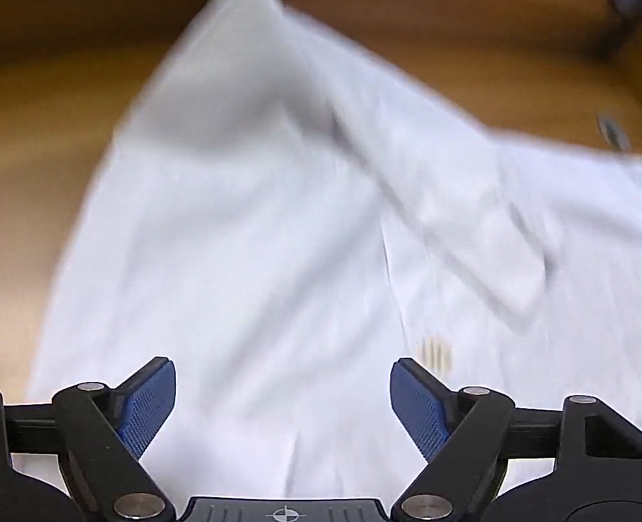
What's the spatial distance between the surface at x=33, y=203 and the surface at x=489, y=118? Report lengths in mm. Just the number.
343
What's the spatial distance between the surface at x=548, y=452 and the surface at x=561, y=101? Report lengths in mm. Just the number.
480
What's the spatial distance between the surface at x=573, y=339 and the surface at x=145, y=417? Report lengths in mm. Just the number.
278
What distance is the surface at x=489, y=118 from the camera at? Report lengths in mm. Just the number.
381
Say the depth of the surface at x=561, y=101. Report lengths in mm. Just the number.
456
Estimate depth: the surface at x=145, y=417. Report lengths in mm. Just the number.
93
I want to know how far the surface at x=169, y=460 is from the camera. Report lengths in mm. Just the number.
171
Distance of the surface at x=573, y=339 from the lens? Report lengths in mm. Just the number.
286
